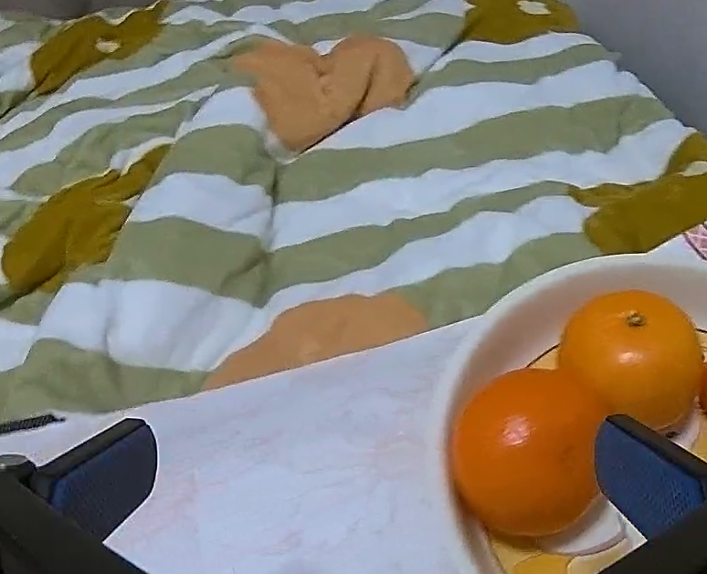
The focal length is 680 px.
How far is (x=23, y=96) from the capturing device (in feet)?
2.909

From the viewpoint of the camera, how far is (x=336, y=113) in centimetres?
77.0

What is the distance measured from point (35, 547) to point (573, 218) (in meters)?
0.530

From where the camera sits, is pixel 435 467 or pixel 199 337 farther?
pixel 199 337

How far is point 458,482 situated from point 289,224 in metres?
0.481

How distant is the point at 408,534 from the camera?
241 mm

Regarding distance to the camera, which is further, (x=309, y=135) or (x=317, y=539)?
(x=309, y=135)

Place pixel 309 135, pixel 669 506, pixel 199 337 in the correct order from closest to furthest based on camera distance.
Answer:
pixel 669 506 → pixel 199 337 → pixel 309 135

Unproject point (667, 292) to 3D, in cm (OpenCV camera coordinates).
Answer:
(14.2, 0.3, 28.7)

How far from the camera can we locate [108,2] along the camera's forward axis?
1194 millimetres

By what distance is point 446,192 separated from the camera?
26.52 inches

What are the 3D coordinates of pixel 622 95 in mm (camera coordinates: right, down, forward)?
(321, -229, 751)

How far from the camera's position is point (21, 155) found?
77.0 cm

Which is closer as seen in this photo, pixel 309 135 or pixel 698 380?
pixel 698 380

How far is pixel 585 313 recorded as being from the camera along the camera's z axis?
9.83 inches

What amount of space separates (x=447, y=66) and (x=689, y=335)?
0.664 meters

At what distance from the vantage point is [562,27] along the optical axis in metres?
0.914

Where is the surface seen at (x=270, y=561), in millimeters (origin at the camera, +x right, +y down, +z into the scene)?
(-31, 101, 236)

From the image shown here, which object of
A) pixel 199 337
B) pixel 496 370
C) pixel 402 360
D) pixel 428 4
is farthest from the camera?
pixel 428 4

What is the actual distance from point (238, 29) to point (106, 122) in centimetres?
25.4

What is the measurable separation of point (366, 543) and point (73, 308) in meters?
0.378

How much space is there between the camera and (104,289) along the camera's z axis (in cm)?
53.5

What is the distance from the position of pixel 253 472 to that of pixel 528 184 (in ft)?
1.549
